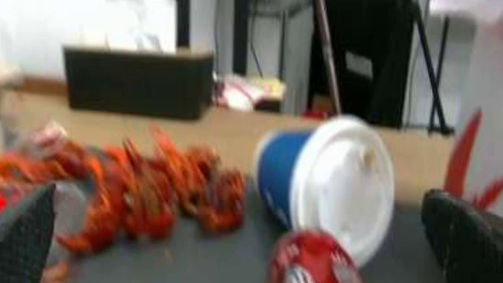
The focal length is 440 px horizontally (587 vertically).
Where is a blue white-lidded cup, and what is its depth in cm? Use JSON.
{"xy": [327, 176], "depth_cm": 32.4}
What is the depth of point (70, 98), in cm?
72.0
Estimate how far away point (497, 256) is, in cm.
9.1
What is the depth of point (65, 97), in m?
0.796
